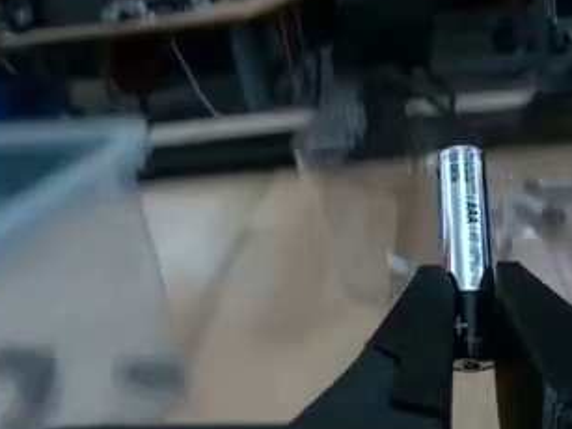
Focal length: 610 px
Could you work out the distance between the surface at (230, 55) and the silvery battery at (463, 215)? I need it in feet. Approx. 9.1 ft
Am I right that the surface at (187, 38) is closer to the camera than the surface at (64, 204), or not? Nope
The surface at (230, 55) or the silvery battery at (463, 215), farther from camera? The surface at (230, 55)
